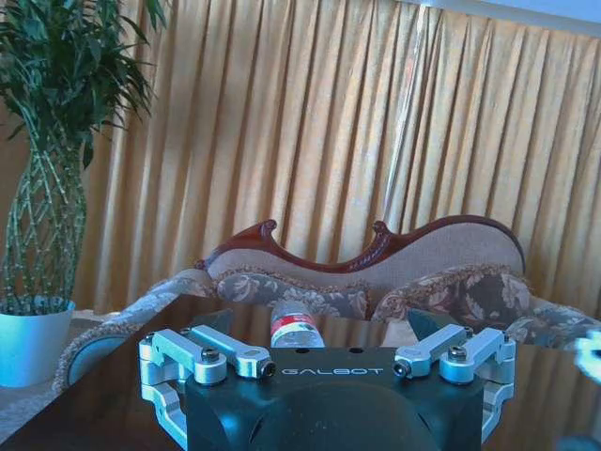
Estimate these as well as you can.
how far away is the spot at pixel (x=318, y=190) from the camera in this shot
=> 240.7cm
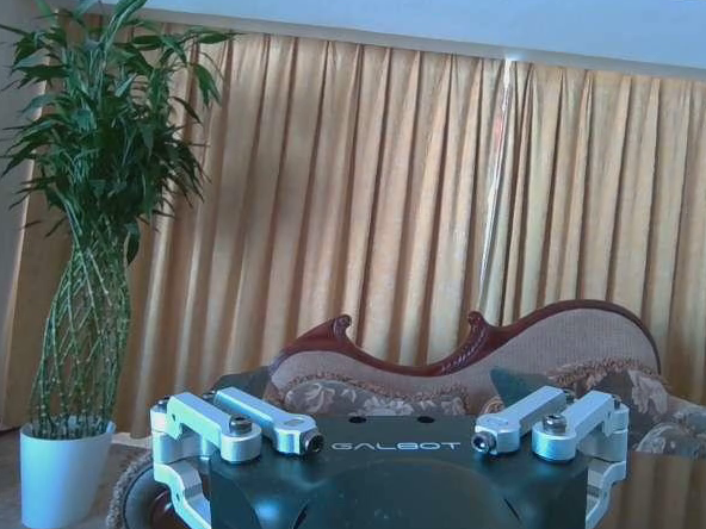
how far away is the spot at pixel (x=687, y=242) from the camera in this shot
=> 256.8cm
